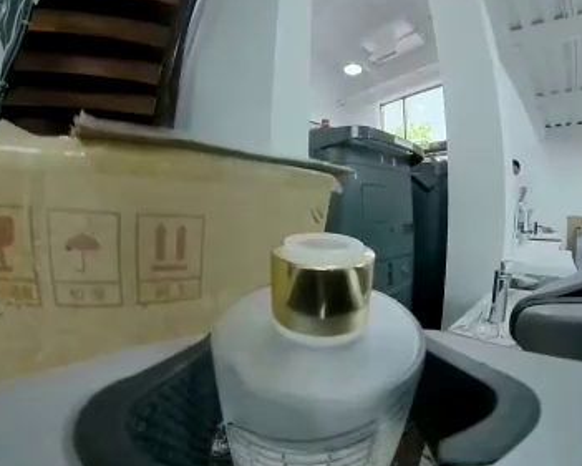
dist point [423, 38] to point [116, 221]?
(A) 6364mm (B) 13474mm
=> A
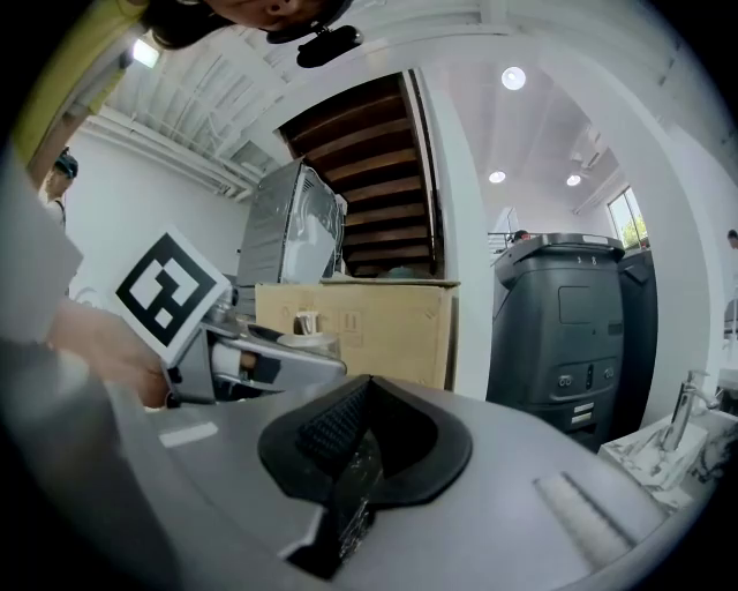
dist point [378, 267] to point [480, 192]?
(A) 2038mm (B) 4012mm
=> A
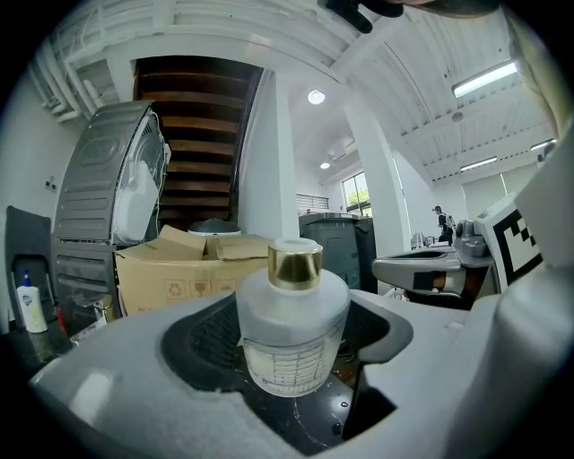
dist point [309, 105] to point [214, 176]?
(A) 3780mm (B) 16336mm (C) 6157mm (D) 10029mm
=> A
